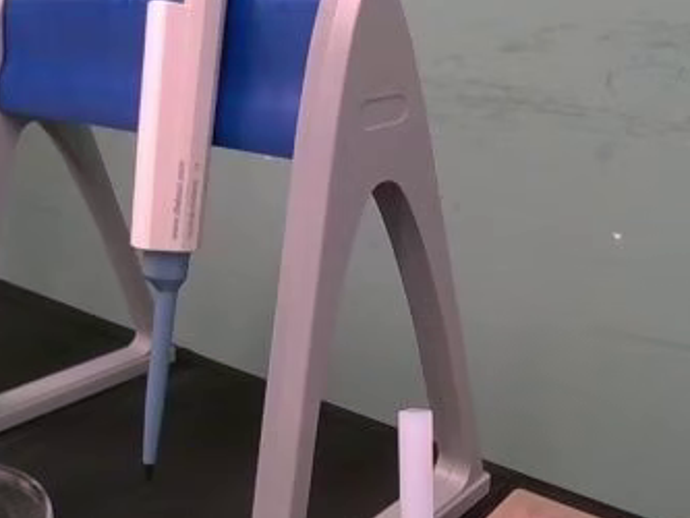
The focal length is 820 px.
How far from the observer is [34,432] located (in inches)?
20.66

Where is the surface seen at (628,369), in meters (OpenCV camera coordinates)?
(0.247, 0.097, 0.698)

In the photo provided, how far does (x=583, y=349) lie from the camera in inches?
28.37

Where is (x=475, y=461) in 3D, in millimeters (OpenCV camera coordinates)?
(70, 109, 434)

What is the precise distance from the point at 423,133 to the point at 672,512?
52.7 cm

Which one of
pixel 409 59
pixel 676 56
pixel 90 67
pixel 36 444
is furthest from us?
pixel 676 56

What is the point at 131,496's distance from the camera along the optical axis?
1.494ft

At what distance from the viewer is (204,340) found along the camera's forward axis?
3.449ft

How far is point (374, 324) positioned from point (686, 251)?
0.331m

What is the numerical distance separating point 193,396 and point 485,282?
322 mm

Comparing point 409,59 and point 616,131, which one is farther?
point 616,131

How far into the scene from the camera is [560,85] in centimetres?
66.7

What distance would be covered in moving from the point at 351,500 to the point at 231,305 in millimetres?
572

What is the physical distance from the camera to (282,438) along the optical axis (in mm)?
324

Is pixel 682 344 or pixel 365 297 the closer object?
pixel 682 344

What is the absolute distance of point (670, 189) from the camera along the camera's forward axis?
63.3cm

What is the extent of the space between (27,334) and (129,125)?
336mm

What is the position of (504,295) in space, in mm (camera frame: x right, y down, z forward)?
(149, 34, 756)

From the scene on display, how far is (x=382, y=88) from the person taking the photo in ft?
1.046

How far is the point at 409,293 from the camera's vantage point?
38.8 cm

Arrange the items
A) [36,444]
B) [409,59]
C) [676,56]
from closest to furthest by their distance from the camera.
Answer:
[409,59] → [36,444] → [676,56]

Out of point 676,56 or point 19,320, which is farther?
point 19,320

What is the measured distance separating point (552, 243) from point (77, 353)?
40.5cm
